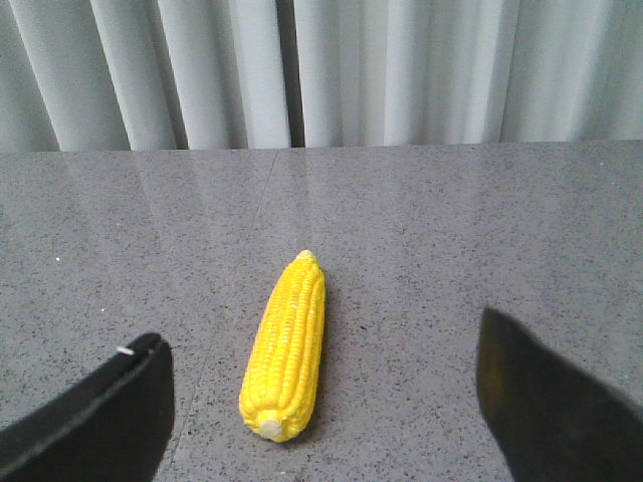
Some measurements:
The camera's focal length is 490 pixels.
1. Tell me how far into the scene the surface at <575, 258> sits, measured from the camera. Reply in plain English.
Along the camera's viewing axis, the surface at <575, 258> is 47.1 centimetres out.
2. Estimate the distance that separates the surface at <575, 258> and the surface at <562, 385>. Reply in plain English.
Between the surface at <575, 258> and the surface at <562, 385>, the distance is 43.6 centimetres.
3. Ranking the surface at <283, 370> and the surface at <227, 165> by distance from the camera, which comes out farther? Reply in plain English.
Seen from the camera, of the surface at <283, 370> and the surface at <227, 165> the further one is the surface at <227, 165>.
